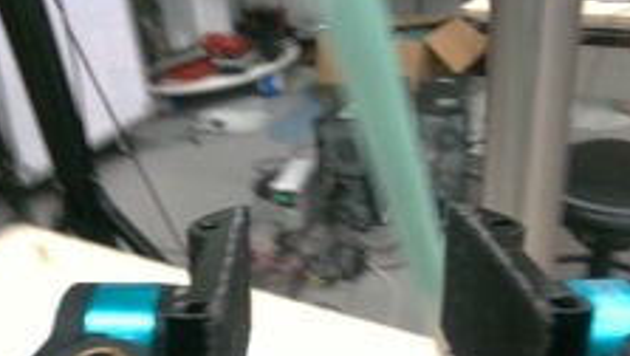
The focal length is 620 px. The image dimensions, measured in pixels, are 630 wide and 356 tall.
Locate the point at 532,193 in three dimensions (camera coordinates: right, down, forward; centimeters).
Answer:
(5.2, 0.4, 15.1)

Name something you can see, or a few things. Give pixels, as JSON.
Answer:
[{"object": "green handle", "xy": [379, 120]}]

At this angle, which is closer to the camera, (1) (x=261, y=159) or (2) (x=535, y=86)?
(2) (x=535, y=86)

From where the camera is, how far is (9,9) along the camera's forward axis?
137.3cm

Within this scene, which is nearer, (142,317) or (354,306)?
(142,317)

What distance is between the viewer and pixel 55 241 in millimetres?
742

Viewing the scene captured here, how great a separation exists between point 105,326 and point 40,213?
7.822 ft

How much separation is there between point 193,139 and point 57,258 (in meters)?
2.083

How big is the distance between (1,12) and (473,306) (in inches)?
60.17

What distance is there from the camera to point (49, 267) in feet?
2.262

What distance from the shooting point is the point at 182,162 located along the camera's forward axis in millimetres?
2566

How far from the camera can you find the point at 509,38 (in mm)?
140

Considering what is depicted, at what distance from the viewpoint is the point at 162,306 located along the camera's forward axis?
0.081 meters

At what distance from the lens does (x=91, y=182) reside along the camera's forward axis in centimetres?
156.7

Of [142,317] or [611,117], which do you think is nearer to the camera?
[142,317]

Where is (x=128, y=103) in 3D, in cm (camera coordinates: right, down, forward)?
(-80.1, -31.8, 263.4)

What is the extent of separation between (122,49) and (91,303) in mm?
2652

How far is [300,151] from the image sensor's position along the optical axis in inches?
99.60
